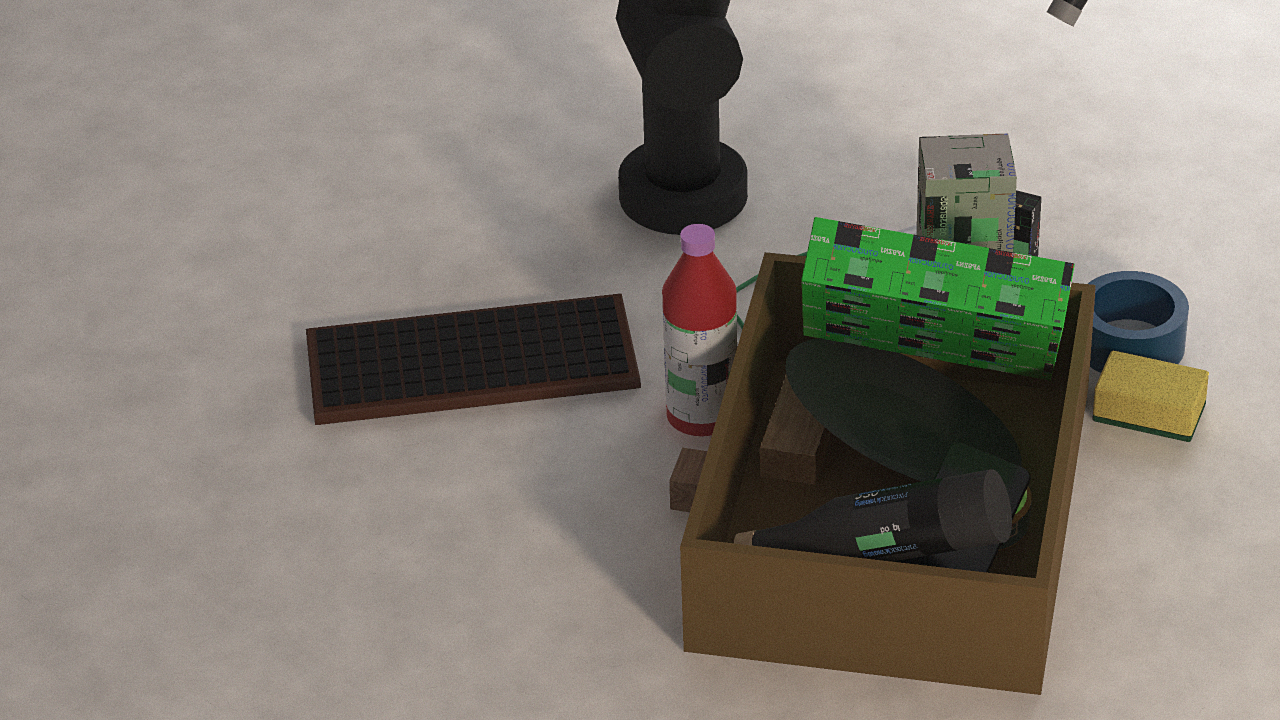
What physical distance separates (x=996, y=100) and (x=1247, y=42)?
28.7 cm

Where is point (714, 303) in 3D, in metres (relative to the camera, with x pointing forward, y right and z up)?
(2.838, 0.065, 0.050)

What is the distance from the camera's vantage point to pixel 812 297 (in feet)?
9.100

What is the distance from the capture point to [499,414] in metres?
2.961

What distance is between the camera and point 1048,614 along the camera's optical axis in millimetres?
2642

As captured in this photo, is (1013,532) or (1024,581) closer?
(1024,581)

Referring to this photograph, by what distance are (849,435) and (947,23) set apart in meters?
0.802

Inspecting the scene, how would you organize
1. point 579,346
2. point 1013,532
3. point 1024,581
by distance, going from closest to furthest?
point 1024,581 < point 1013,532 < point 579,346

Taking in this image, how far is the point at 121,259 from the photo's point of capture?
3161 mm

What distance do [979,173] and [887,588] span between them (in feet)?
1.484

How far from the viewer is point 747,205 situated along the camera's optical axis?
10.487ft

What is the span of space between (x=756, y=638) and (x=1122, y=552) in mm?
343

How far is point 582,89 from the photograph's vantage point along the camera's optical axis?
336.2 centimetres

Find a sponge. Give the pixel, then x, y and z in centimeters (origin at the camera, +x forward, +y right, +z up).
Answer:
(1150, 396), at (289.0, 45.6, -3.3)

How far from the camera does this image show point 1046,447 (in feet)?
9.502

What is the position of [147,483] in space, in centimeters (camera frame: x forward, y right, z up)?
(290.3, -44.2, -11.1)

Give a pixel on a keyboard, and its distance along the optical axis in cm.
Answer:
(470,359), 299.7 cm

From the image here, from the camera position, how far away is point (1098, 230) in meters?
3.147

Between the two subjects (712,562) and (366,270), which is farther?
(366,270)
